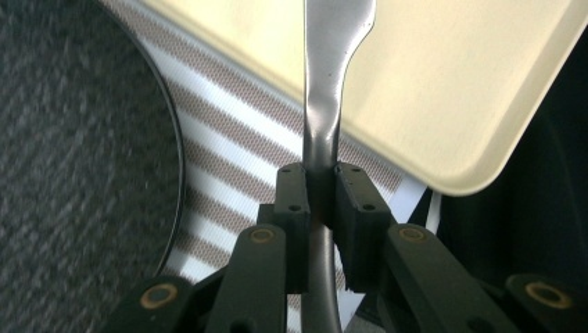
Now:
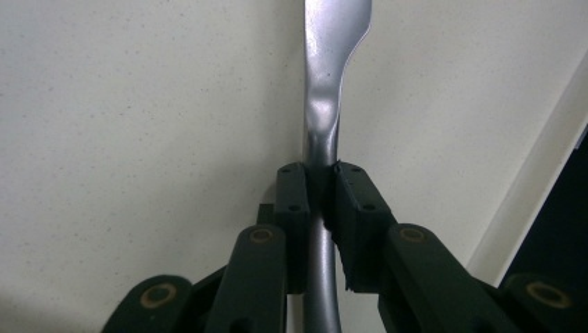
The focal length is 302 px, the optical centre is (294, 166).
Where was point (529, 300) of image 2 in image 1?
on the gripper
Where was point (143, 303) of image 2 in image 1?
on the gripper
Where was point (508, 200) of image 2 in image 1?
[571, 24]
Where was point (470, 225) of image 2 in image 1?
[535, 45]
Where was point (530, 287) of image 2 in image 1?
on the gripper
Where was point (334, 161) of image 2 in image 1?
on the gripper
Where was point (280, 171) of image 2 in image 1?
on the gripper
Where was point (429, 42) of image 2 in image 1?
out of view
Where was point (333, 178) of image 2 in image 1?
on the gripper
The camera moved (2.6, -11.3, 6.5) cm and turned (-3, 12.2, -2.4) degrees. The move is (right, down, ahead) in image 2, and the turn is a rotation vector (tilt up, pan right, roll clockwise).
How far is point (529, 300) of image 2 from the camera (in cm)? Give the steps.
Match in image 1: it moves with the camera, so can't triangulate
Depth ≈ 5.2 cm
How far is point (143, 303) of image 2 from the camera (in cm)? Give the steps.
Match in image 1: it moves with the camera, so can't triangulate
Depth ≈ 5.2 cm
